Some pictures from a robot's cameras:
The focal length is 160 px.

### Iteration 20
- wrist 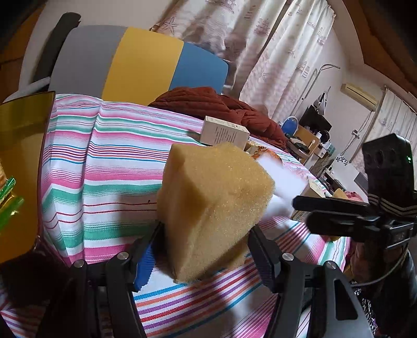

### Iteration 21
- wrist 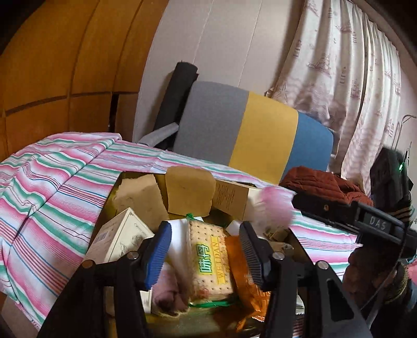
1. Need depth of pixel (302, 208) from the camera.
131 millimeters
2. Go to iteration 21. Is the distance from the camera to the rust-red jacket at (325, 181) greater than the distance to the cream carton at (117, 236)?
Yep
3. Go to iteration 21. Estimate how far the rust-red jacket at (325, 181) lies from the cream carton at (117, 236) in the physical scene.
680 millimeters
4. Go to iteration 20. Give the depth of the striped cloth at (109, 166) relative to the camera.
150 millimeters
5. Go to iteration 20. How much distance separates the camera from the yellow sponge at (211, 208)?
70 millimeters
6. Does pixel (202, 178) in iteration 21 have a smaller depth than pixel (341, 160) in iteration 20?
Yep
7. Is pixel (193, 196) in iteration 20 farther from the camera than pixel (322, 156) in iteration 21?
Nope
